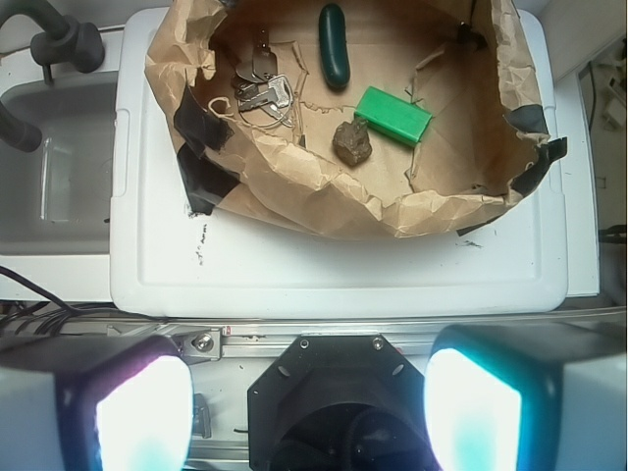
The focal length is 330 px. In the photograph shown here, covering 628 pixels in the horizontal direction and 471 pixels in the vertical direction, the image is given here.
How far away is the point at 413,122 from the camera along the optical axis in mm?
282

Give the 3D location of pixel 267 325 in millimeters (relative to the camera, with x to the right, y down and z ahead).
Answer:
(-27, 75, 285)

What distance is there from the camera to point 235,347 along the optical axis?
284 millimetres

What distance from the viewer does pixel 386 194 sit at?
29.1cm

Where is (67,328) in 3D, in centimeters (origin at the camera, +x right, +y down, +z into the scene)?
(-22.3, 8.5, 29.7)

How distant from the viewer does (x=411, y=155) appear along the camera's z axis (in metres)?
0.29

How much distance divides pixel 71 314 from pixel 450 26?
1.492ft

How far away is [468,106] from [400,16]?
4.28 inches

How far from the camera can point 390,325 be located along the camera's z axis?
28.3 cm

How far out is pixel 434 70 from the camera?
0.30 meters

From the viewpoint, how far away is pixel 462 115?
0.29 meters

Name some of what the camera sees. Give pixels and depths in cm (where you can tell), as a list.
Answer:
- white board (334,266)
- green block (392,115): 28.4 cm

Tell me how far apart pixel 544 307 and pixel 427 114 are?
20.6 cm

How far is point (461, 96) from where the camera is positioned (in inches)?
11.39
